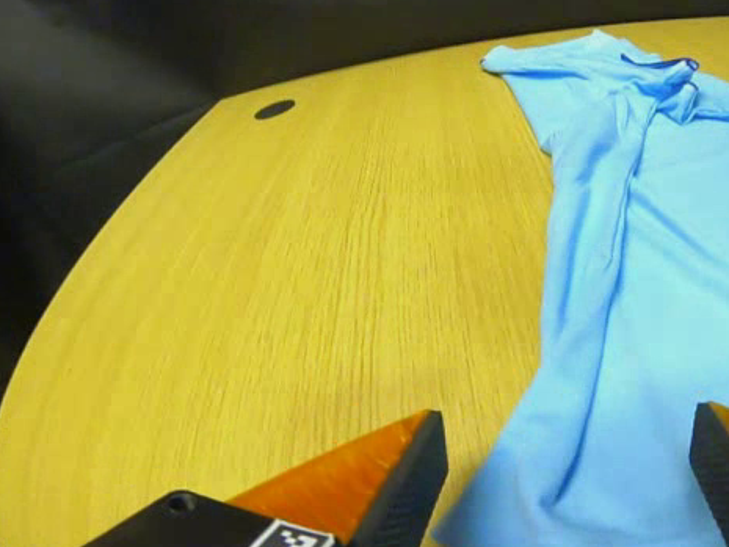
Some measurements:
larger camera distance the point at x=678, y=383 or the point at x=282, y=267: point at x=282, y=267
the point at x=676, y=140 depth value (cm): 29
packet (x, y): Not found.
the round light-wood desk located at x=264, y=268 distance to camera (cm): 33
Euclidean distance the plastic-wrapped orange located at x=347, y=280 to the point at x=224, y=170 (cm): Not in frame.
